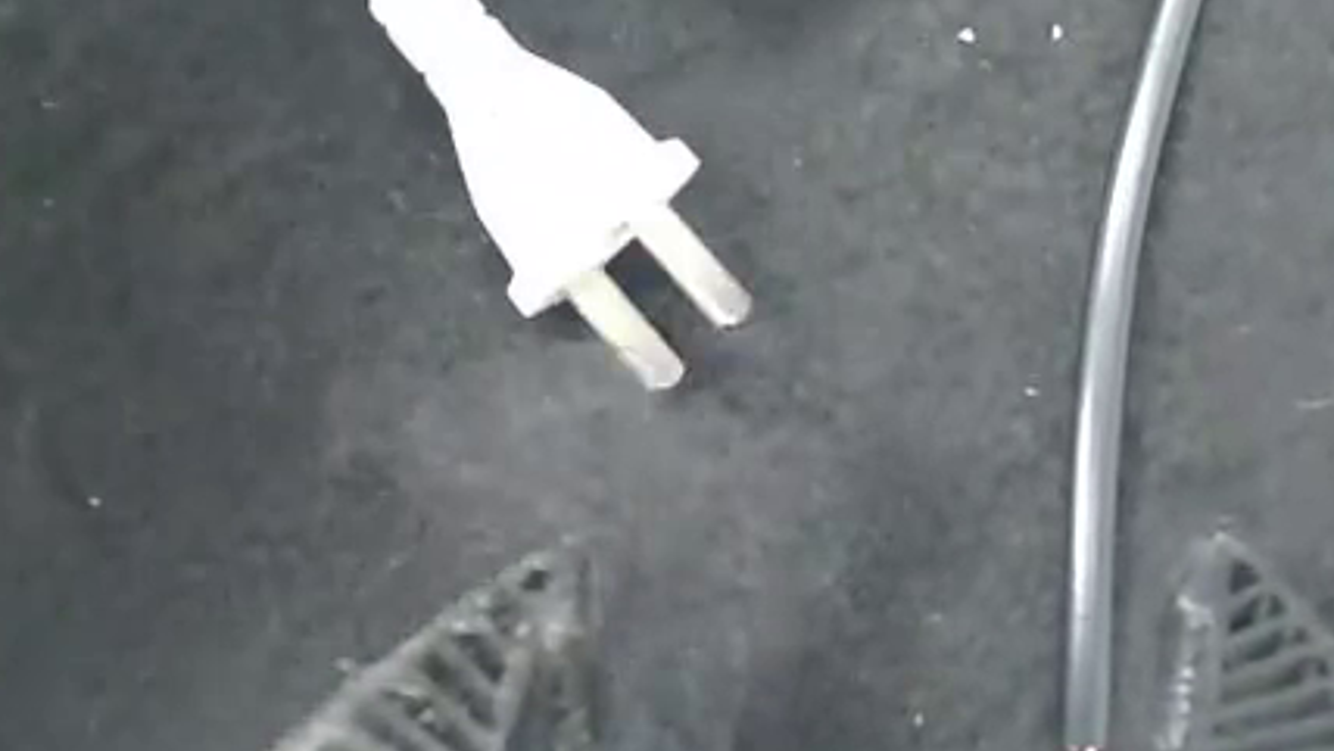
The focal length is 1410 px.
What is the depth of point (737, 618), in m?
0.155
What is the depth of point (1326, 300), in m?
0.162
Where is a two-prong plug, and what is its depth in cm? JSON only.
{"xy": [562, 182], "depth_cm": 14.5}
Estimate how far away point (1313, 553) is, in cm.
15.7
